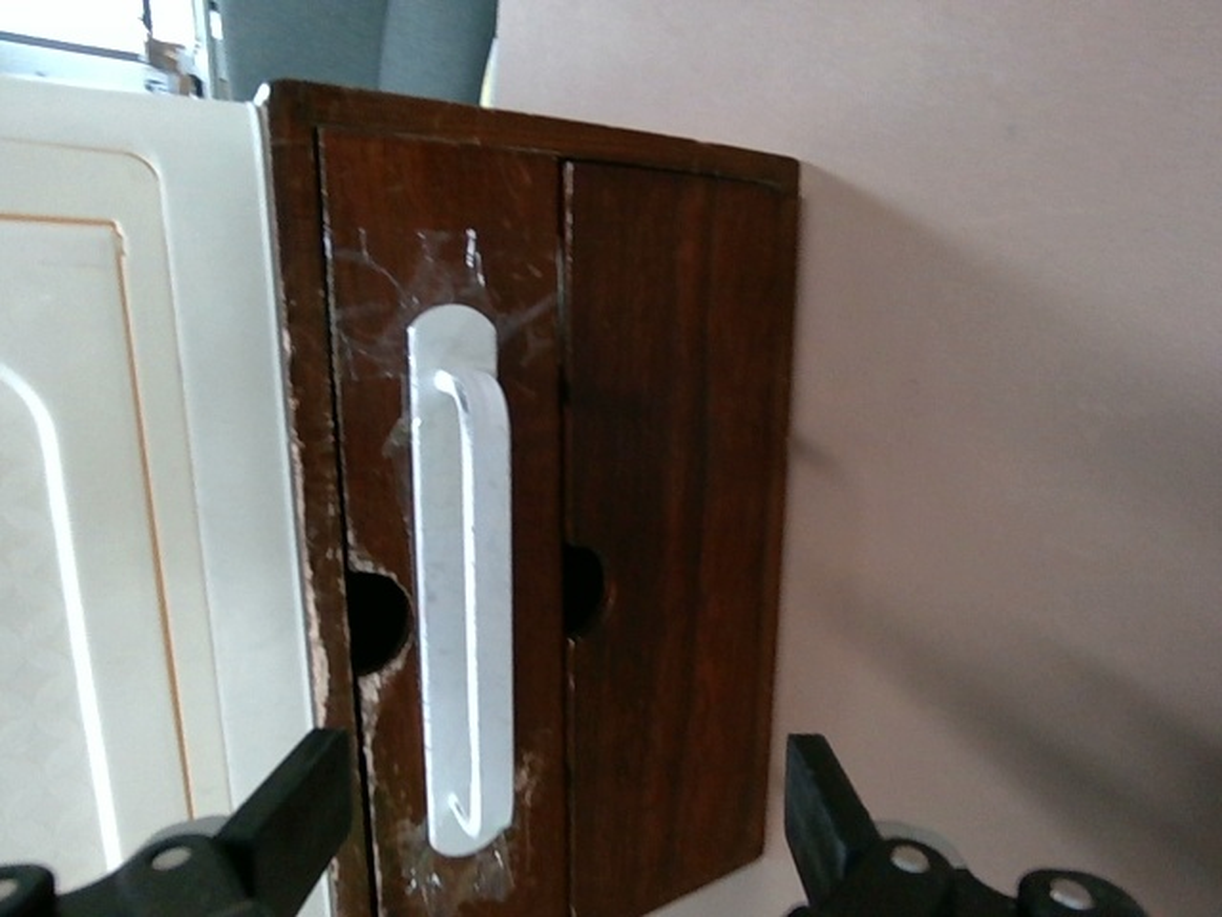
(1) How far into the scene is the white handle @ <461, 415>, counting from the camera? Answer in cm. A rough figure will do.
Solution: Roughly 23 cm
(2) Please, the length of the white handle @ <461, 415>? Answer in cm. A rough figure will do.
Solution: Roughly 21 cm
